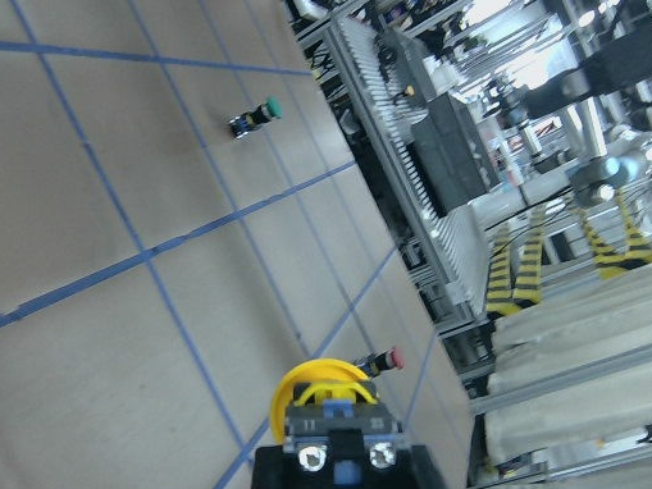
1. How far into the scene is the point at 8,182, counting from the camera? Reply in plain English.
The point at 8,182 is at a depth of 50.0cm.
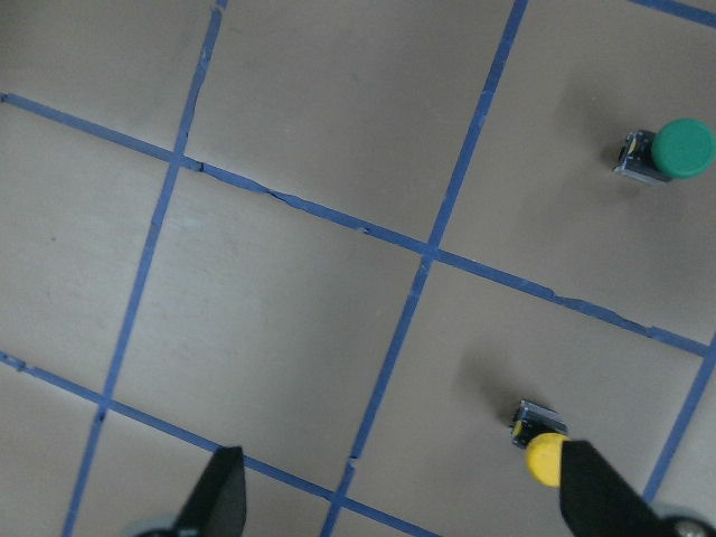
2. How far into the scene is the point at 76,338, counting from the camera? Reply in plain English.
The point at 76,338 is at a depth of 49.5cm.
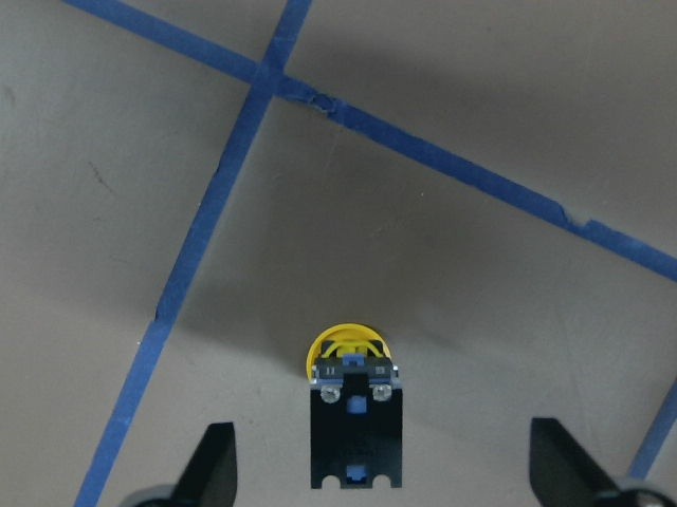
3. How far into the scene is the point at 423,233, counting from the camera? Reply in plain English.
The point at 423,233 is at a depth of 22.2cm.
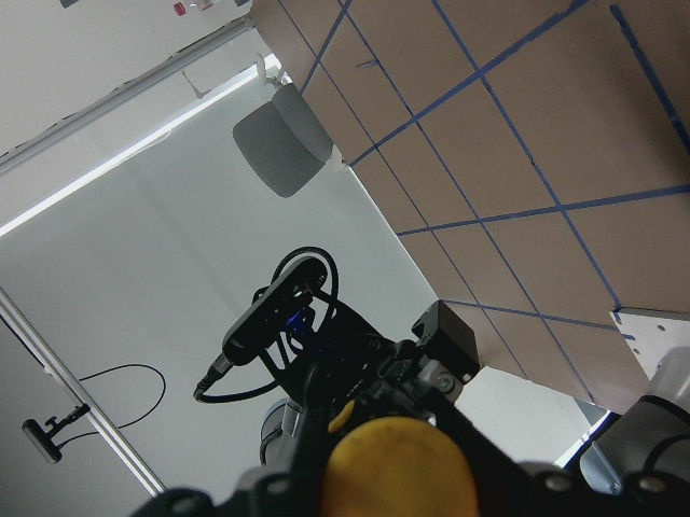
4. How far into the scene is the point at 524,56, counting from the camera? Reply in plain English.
The point at 524,56 is at a depth of 64.4cm.
